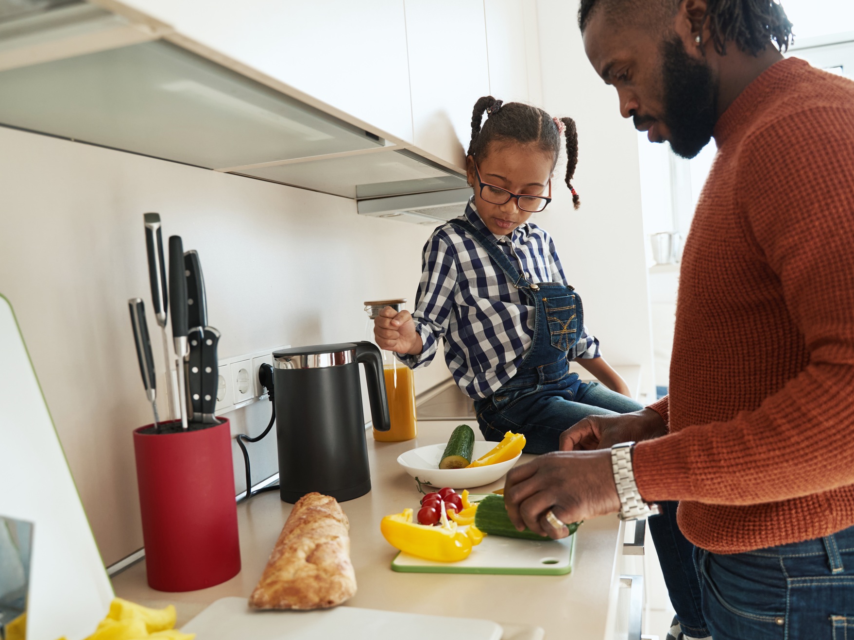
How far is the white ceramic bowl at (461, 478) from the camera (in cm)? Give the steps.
Edge pixels: (399, 463), (520, 456)
Actual size ≈ 17.8 cm
Size in pixels = √((520 - 399)² + (463 - 456)²) = 121 px
Focal length ≈ 700 px
Depth = focal length · actual size / size in pixels = 700 · 17.8 / 121 = 103.0 cm
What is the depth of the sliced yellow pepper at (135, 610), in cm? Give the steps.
Edge pixels: (109, 610), (176, 621)
Actual size ≈ 6.2 cm
Size in pixels = √((176 - 109)² + (621 - 610)²) = 68 px
Depth = focal length · actual size / size in pixels = 700 · 6.2 / 68 = 63.8 cm
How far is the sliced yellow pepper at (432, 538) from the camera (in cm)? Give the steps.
Edge pixels: (383, 517), (479, 543)
Actual size ≈ 11.4 cm
Size in pixels = √((479 - 383)² + (543 - 517)²) = 99 px
Depth = focal length · actual size / size in pixels = 700 · 11.4 / 99 = 80.6 cm
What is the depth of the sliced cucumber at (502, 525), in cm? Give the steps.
Edge pixels: (478, 503), (571, 534)
Actual size ≈ 11.7 cm
Size in pixels = √((571 - 478)² + (534 - 503)²) = 98 px
Depth = focal length · actual size / size in pixels = 700 · 11.7 / 98 = 83.6 cm
